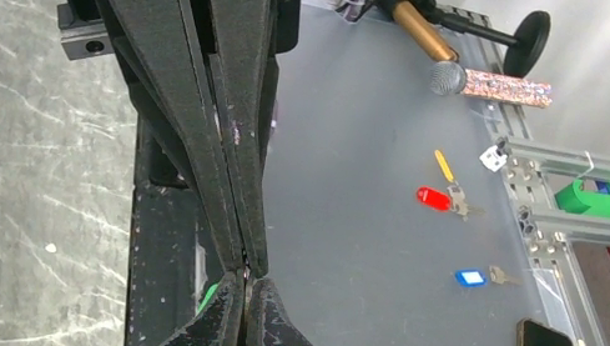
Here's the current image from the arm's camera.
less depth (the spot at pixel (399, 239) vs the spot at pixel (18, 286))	The spot at pixel (18, 286)
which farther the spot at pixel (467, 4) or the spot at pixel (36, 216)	The spot at pixel (467, 4)
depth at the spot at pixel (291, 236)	0.60 metres
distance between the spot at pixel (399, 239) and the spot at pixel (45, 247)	0.39 metres
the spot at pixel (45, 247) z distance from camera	0.49 metres
